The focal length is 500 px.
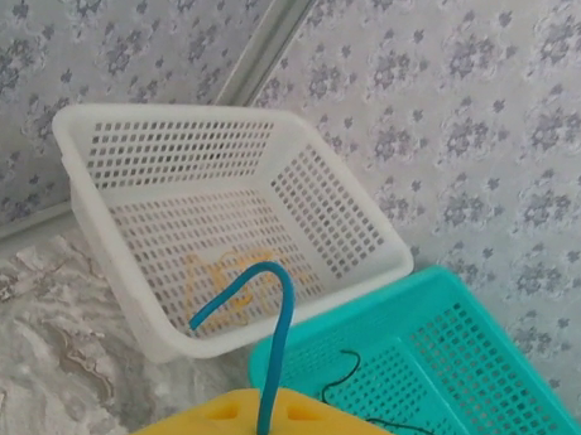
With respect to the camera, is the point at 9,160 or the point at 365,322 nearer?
the point at 9,160

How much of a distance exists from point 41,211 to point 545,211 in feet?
1.758

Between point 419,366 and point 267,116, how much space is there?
0.365 meters

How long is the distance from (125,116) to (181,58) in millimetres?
98

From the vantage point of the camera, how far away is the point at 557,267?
0.577 metres

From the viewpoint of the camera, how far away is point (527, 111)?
0.539 m

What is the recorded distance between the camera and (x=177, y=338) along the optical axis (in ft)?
1.121

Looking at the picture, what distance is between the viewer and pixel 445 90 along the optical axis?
571 millimetres

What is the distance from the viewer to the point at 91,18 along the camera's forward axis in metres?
0.379

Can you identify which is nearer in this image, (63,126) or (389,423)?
(63,126)

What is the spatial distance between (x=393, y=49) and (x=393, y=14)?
1.48 inches

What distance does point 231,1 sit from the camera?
524mm

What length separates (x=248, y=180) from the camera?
26.56 inches

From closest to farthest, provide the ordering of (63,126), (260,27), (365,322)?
(63,126) < (365,322) < (260,27)

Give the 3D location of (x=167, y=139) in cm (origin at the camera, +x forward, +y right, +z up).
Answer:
(53.3, -13.4, 8.5)

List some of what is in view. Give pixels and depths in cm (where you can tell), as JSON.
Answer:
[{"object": "orange cable", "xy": [243, 299]}, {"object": "white basket", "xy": [349, 221], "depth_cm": 62.4}, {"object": "blue cable", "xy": [281, 322]}]

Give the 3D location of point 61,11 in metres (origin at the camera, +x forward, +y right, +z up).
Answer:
(0.350, -0.166, 0.150)

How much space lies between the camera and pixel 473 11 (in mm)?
532
